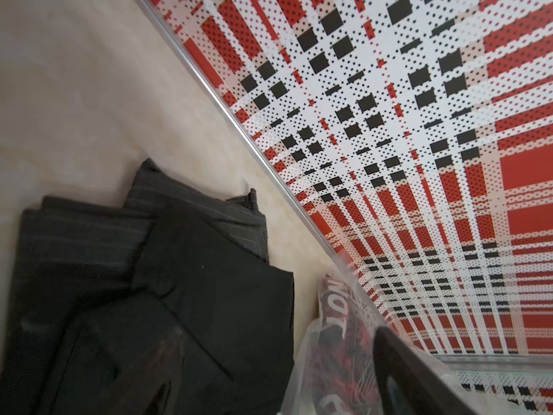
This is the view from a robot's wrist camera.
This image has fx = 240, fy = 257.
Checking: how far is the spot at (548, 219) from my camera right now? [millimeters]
~414 mm
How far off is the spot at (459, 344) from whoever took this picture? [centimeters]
~75.8 cm
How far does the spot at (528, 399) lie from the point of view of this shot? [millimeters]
~680 mm
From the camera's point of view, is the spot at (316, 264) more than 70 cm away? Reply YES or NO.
NO
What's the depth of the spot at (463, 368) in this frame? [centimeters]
~79.4 cm
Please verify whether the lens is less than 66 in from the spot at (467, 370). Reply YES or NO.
YES
